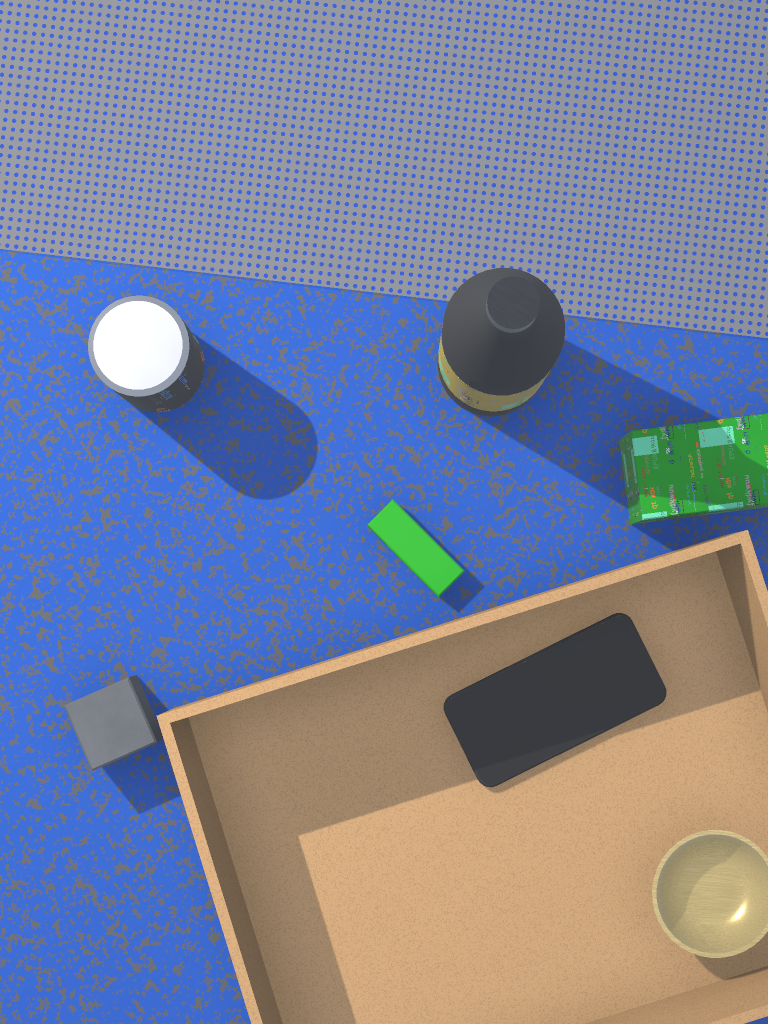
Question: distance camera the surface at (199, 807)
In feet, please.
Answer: Roughly 4.7 ft.

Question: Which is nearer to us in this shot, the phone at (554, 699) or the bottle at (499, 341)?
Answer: The bottle.

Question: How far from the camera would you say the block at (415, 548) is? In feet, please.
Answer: Roughly 5.0 ft.

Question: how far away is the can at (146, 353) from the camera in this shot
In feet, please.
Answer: Roughly 4.7 ft.

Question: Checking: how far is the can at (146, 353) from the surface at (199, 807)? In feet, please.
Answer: Roughly 1.0 ft.

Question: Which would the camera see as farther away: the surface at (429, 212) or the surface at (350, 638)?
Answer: The surface at (429, 212).

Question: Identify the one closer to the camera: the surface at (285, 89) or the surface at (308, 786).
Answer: The surface at (308, 786).

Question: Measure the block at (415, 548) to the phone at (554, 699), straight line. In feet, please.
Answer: Roughly 0.5 ft.

